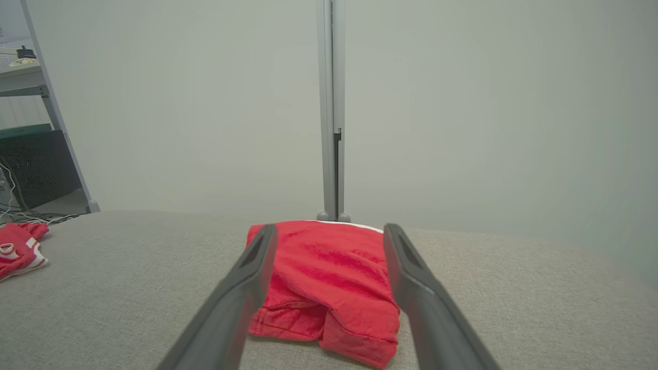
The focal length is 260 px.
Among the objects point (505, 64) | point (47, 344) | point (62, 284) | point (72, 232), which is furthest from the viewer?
point (505, 64)

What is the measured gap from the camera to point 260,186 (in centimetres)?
87.8

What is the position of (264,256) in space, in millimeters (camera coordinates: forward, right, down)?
(87, -22, 24)

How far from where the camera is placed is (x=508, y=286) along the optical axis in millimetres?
301

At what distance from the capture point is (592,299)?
0.279 meters

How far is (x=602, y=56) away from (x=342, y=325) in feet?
2.681

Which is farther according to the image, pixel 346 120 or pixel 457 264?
pixel 346 120

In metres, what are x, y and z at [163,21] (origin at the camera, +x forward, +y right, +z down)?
(0.766, -0.474, -0.468)

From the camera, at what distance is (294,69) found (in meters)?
0.745

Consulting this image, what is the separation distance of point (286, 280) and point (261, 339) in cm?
6.1

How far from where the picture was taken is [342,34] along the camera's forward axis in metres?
0.696

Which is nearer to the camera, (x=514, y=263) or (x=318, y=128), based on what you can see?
(x=514, y=263)

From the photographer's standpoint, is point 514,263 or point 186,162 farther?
point 186,162

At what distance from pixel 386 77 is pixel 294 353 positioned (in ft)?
2.196

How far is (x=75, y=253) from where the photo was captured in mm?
385

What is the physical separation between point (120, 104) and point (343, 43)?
0.760m

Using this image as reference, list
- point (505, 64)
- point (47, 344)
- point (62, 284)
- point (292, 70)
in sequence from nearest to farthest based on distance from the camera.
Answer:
point (47, 344), point (62, 284), point (505, 64), point (292, 70)

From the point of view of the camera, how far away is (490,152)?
699mm

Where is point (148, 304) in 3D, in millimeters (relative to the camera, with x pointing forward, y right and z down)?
(275, -200, 133)

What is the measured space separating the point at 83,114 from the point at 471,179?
1.301 m

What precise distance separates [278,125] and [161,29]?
43.1 centimetres

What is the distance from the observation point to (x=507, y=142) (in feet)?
2.239

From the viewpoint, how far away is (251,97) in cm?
79.0
